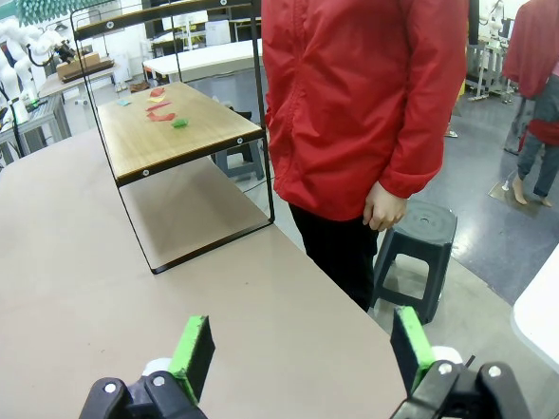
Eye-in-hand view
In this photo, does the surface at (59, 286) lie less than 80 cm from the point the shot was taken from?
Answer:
Yes.
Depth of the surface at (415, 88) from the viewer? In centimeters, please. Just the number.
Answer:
48
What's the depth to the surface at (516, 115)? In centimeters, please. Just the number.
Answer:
253
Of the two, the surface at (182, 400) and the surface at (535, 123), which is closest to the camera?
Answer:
surface at (182, 400)
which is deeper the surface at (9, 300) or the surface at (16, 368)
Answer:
surface at (9, 300)
